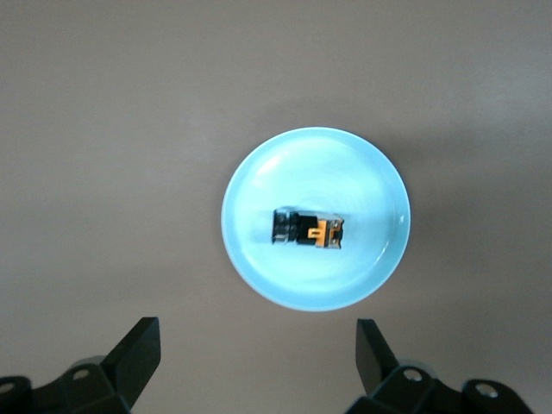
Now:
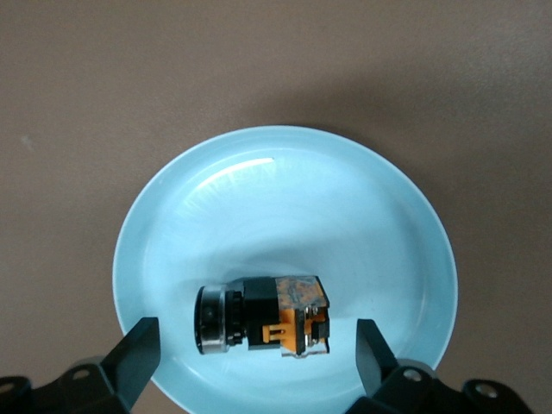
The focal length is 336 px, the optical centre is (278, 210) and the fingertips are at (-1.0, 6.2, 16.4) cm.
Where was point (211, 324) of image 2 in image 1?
[282, 225]
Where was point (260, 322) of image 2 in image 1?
[308, 226]
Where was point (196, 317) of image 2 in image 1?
[274, 221]
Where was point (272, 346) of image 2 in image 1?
[311, 242]
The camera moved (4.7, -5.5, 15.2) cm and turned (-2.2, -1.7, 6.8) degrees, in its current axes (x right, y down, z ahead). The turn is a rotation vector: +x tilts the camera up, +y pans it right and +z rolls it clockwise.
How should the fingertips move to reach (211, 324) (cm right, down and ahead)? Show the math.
Match in image 1: (282, 225)
Lens distortion: small
Corrected for the turn = (282, 225) rotated by (2.2, 1.7, -6.8) degrees = (293, 211)
Disparity in y = 211 - 324 = -113 px
Pixels from centre = 211 - 210 = 1 px
Depth = (focal length · move down - pixels from centre · move ahead) / disparity = (336 · (-5.5) - 1 · 15.2) / (-113) = (-1848 - 15.2) / (-113) = -1863.2 / (-113) = 16.5 cm
Right of the camera = (x - centre x) · depth / focal length = (211 - 278) · 16.5 / 336 = -3.3 cm
Down from the camera = (y - centre y) · depth / focal length = (324 - 210) · 16.5 / 336 = 5.6 cm
Offset = (right, down, depth) - fingertips = (-3.3, 5.6, 16.5) - (-1.0, 6.2, 16.4) = (-2.3, -0.6, 0.1) cm
Would the fingertips close on that exact spot? maybe
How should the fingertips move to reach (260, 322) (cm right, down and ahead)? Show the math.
Match in image 1: (308, 226)
Lens distortion: small
Corrected for the turn = (308, 226) rotated by (2.2, 1.7, -6.8) degrees = (319, 209)
Disparity in y = 209 - 322 = -113 px
Pixels from centre = 209 - 210 = -1 px
Depth = (focal length · move down - pixels from centre · move ahead) / disparity = (336 · (-5.5) - (-1) · 15.2) / (-113) = (-1848 - (-15.2)) / (-113) = -1832.8 / (-113) = 16.2 cm
Right of the camera = (x - centre x) · depth / focal length = (260 - 278) · 16.2 / 336 = -0.9 cm
Down from the camera = (y - centre y) · depth / focal length = (322 - 210) · 16.2 / 336 = 5.4 cm
Offset = (right, down, depth) - fingertips = (-0.9, 5.4, 16.2) - (-1.0, 6.2, 16.4) = (0.1, -0.8, -0.2) cm
Would the fingertips close on that exact spot? yes
